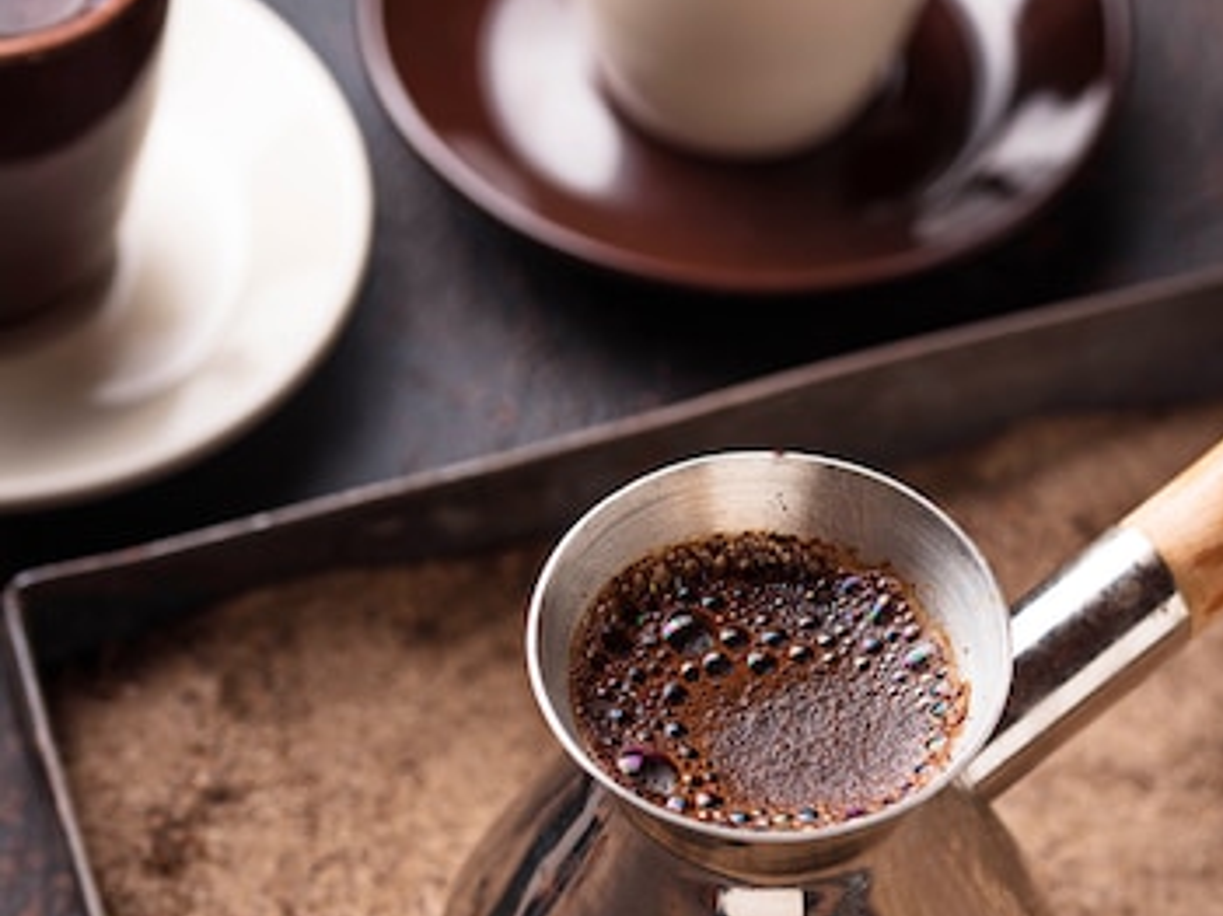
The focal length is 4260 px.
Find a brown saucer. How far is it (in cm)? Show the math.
Position in the image: (714, 218)
Edge pixels: (365, 57), (1105, 113)
Size in pixels = √((1105 − 365)² + (113 − 57)²) = 742 px
Real size ≈ 11.2 cm
Depth = focal length × real size ÷ size in pixels = 4260 × 11.2 ÷ 742 = 64.3 cm
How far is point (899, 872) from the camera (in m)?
0.485
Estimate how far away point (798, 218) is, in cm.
63.5
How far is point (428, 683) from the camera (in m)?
0.572
